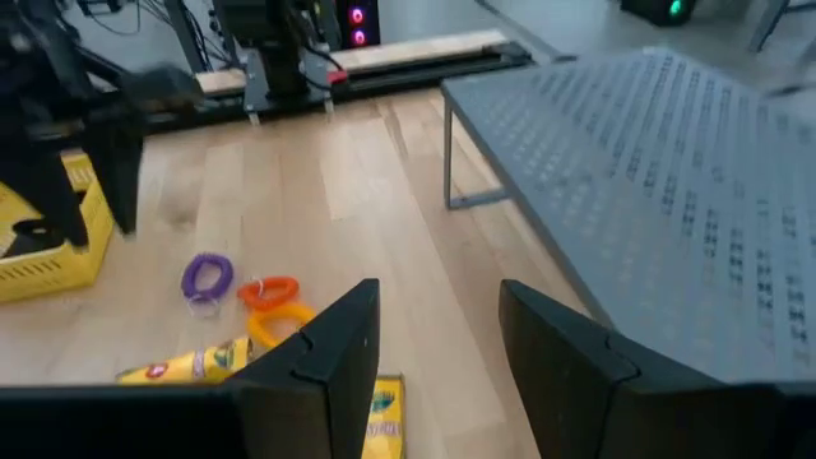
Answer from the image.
**Question:** Please estimate the fingertips' distance from the yellow basket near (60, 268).
**Answer:** 40.3cm

**Question:** Moving forward 37cm along where it's aimed, does the hand stay short of the yellow packet near (208, 365)?
**Answer:** nope

**Question:** Teleop check: in the wrist view, should I jog up or down to line up with the yellow packet near (208, 365), and how far?
**Answer:** 14.3cm down

**Question:** How far to the left or right of where the gripper is pointing is the yellow packet near (208, 365)?
**Answer:** 15.4cm left

